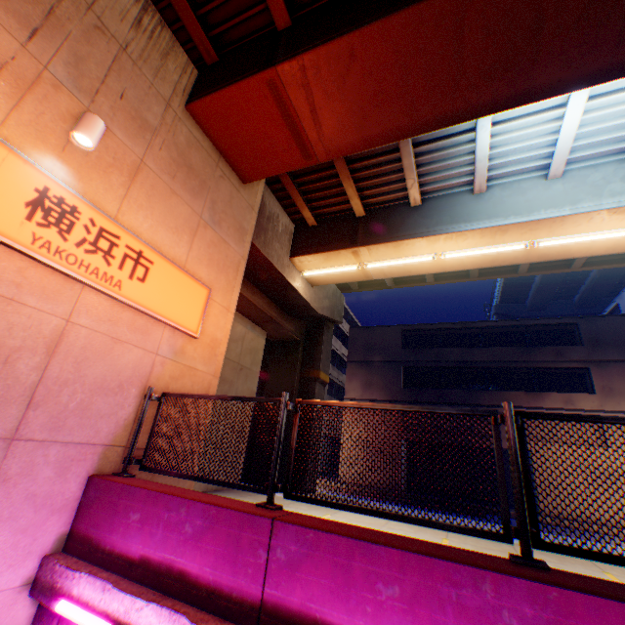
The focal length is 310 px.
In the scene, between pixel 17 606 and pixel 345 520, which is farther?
pixel 345 520

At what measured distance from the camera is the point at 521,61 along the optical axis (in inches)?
198

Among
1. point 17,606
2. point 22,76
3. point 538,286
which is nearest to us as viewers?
point 17,606

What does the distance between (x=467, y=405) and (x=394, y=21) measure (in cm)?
2151

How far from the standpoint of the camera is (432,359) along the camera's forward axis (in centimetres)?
2312

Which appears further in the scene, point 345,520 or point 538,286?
point 538,286

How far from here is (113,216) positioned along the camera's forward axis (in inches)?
192

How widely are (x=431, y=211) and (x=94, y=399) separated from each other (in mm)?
9401

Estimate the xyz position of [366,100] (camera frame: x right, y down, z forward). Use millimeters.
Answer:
(1014, -3972, 5844)

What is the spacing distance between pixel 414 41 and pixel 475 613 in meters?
7.04

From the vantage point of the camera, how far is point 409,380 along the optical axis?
79.4 feet

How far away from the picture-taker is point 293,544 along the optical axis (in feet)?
9.70

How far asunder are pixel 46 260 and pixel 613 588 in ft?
20.7

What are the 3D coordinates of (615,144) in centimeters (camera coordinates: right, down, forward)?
(741, -412, 764)

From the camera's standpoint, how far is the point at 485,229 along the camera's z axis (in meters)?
8.62

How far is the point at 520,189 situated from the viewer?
8586 millimetres

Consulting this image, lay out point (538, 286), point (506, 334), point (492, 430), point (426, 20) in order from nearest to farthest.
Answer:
point (492, 430), point (426, 20), point (506, 334), point (538, 286)

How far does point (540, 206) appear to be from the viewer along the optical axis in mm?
8172

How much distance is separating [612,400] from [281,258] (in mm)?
21204

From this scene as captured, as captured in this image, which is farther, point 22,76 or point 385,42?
point 385,42

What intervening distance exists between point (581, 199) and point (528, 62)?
4471 millimetres

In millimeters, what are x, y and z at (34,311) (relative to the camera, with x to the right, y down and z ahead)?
(-3440, -18, 3869)

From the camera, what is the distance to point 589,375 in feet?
63.0
